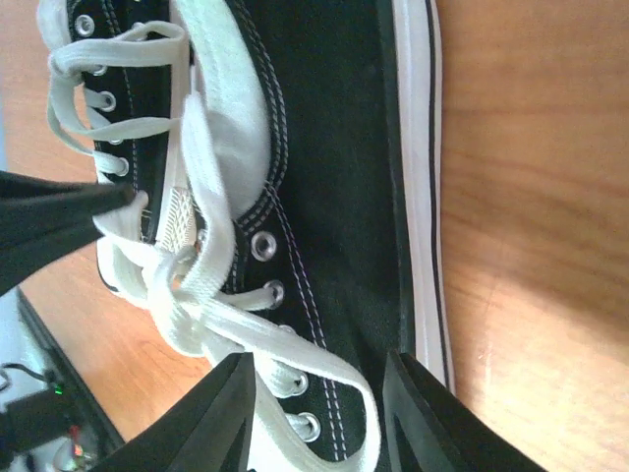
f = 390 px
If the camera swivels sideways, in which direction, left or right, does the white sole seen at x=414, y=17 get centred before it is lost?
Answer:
right
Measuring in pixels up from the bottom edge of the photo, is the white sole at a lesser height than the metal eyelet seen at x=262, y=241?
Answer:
no
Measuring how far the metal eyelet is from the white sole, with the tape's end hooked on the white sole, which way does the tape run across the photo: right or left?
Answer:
left
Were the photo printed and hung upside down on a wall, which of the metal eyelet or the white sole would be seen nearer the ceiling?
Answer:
the metal eyelet
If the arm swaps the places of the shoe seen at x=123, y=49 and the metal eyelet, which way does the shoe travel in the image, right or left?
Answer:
right
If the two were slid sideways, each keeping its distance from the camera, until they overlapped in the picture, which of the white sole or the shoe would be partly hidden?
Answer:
the shoe
